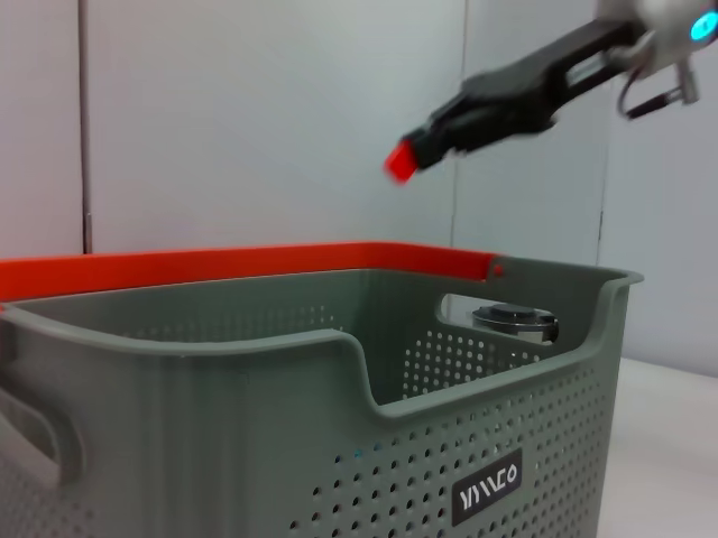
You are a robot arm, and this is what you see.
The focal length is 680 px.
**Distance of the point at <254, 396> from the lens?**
Depth: 9.3 in.

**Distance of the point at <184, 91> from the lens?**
Depth: 19.8 in.

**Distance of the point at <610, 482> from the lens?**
Depth: 23.3 in.

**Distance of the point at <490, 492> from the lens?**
Depth: 13.3 in.

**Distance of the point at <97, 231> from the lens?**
Depth: 18.6 in.

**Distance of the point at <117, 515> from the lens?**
Depth: 10.0 in.

